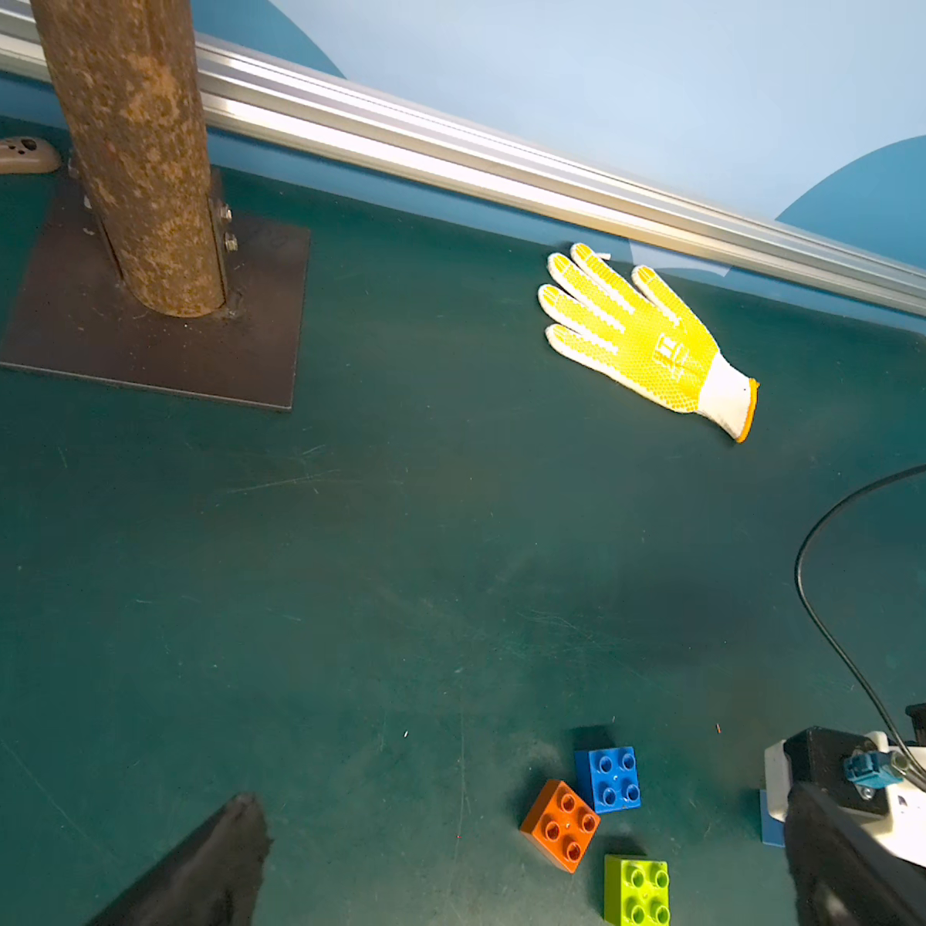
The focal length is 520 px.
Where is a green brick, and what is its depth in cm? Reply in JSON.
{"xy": [635, 876], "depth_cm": 29.0}
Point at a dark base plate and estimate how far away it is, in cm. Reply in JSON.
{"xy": [84, 332], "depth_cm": 29.4}
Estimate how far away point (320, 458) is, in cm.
32.0
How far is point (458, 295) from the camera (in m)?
0.41
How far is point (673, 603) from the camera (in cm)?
38.3
